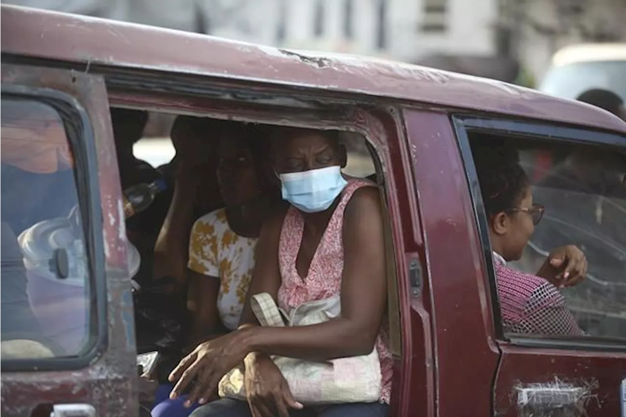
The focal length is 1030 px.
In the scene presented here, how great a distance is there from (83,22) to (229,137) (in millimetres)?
1357

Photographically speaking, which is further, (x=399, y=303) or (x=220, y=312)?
(x=220, y=312)

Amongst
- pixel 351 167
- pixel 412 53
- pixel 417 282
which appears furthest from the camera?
pixel 412 53

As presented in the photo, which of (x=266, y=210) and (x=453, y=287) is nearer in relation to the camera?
(x=453, y=287)

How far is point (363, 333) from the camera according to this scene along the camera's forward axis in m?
2.58

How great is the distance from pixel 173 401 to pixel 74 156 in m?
1.18

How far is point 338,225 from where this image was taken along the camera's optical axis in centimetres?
273

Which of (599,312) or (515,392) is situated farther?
(599,312)

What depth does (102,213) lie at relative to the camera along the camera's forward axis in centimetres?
209

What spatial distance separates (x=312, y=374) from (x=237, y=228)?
3.40 feet

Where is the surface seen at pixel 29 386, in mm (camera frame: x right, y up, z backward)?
(-544, -342, -1979)

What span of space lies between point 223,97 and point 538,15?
1457 cm

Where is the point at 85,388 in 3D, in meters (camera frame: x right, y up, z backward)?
(-0.45, -0.36, -2.04)

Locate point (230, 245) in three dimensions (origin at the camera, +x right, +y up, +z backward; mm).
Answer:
(-284, -128, -3541)

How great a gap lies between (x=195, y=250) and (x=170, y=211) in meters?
0.26

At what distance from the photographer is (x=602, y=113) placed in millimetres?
2971

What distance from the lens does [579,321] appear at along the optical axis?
3809 millimetres

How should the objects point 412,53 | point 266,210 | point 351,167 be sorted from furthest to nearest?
1. point 412,53
2. point 351,167
3. point 266,210

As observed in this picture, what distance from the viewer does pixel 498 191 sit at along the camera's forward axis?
3113 millimetres

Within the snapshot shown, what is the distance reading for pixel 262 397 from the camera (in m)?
2.62

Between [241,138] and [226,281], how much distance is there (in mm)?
486

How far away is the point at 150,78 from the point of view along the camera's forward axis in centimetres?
220

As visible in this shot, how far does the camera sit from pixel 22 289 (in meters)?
2.12
